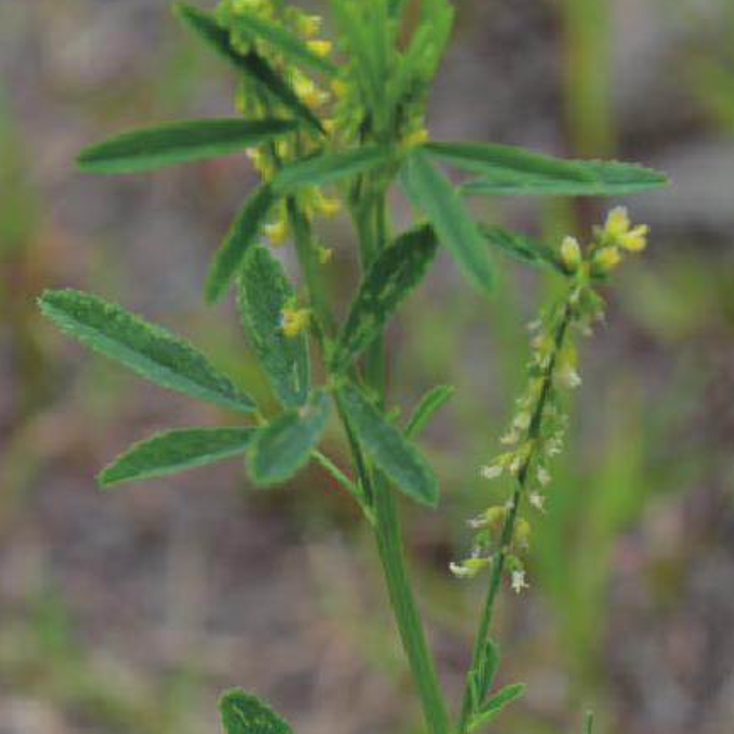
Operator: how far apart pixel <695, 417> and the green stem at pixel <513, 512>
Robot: 0.384m
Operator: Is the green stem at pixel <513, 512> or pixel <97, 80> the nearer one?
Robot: the green stem at pixel <513, 512>
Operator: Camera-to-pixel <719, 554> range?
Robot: 0.758m
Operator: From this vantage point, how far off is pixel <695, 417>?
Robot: 0.781m
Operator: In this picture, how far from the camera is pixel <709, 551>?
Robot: 0.759m
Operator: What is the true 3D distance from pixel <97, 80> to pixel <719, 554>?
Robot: 0.208m
